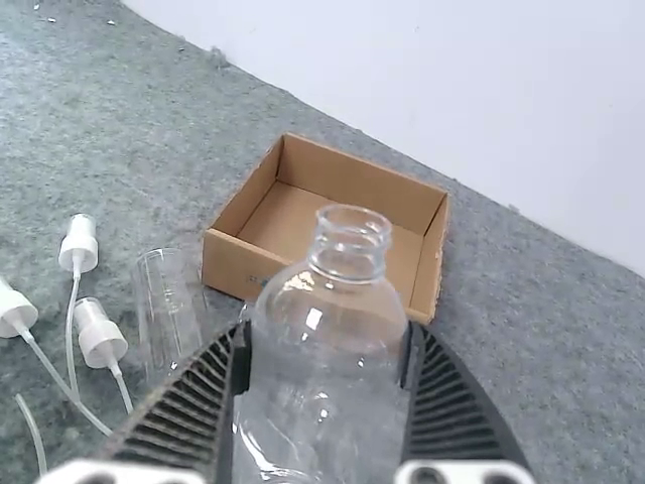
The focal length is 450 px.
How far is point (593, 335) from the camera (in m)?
0.403
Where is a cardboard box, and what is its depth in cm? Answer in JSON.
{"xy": [263, 231], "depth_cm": 39.7}
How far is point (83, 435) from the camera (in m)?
0.249
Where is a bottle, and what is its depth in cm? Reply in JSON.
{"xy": [318, 327], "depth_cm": 12.7}
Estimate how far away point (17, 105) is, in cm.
48.7
